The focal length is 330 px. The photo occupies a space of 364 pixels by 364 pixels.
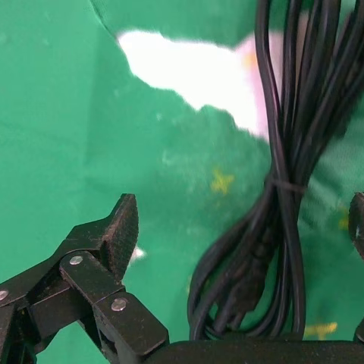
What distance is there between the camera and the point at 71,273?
105 millimetres

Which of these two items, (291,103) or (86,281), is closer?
(86,281)

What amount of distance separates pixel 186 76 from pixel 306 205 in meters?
0.09

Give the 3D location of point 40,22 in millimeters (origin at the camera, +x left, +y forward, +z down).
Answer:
(81, 203, -93)

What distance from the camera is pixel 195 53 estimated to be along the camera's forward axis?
0.17m

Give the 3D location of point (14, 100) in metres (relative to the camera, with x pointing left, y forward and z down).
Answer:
(0.103, 0.219, -0.051)

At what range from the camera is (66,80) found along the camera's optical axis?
0.20 meters

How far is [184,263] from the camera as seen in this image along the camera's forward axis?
0.620 ft

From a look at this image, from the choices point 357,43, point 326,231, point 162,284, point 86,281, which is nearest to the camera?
point 86,281

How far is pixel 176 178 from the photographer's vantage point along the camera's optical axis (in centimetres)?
18.3

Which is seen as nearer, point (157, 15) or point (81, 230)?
point (81, 230)

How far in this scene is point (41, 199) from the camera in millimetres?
222

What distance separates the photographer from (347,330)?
15.9 centimetres

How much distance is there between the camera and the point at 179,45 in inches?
6.74

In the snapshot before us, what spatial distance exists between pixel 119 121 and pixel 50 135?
1.93 inches

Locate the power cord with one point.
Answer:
(287, 189)

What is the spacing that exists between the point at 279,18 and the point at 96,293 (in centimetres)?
13.7

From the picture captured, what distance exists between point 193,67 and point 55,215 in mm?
127
